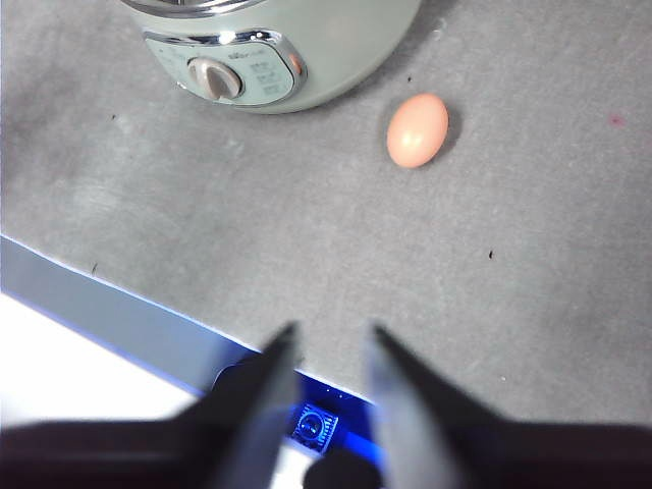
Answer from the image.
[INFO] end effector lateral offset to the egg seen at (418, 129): 6.3 cm right
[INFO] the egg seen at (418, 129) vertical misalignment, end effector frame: 2.8 cm up
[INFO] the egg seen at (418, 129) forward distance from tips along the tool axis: 23.2 cm
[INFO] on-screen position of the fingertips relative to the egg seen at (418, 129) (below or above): below
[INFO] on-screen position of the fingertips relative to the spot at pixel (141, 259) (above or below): below
